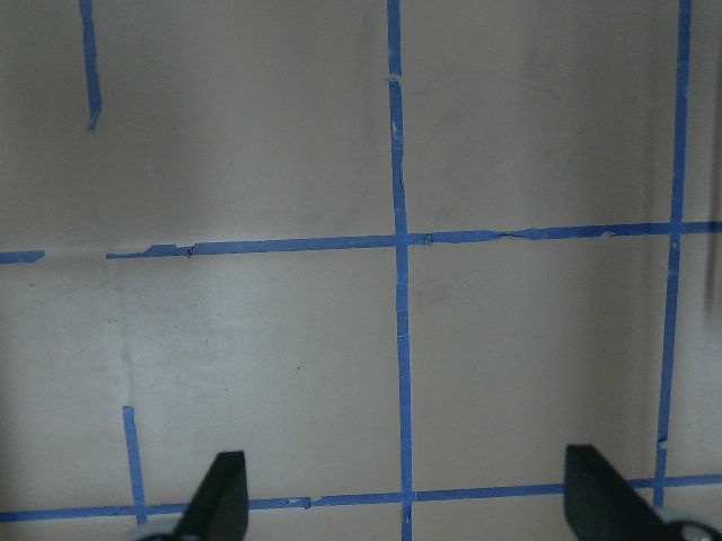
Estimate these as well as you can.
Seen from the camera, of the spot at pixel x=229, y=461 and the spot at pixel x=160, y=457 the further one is the spot at pixel x=160, y=457.
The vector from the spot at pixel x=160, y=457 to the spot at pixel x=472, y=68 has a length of 0.436 m.
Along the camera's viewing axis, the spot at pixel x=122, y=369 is 0.459 m out.
